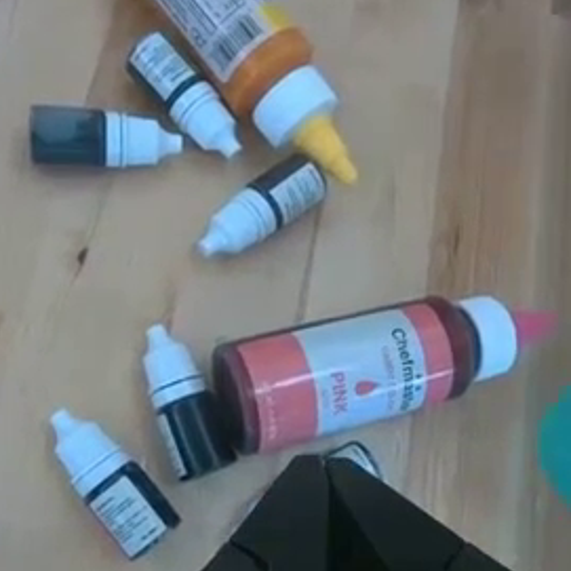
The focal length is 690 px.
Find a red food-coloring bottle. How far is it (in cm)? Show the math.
Location: (331, 373)
Endpoints: (373, 310), (399, 413)
Size in the image = √((399 - 373)² + (413 - 310)²) = 106 px
True size ≈ 3.2 cm
Distance = focal length · true size / size in the image = 690 · 3.2 / 106 = 20.8 cm
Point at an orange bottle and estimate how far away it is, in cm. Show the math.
Location: (247, 43)
Endpoints: (223, 98), (305, 35)
Size in the image = √((305 - 223)² + (98 - 35)²) = 103 px
True size ≈ 3.4 cm
Distance = focal length · true size / size in the image = 690 · 3.4 / 103 = 22.8 cm
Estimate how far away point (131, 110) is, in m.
0.24
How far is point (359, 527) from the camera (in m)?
0.08
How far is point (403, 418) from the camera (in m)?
0.24
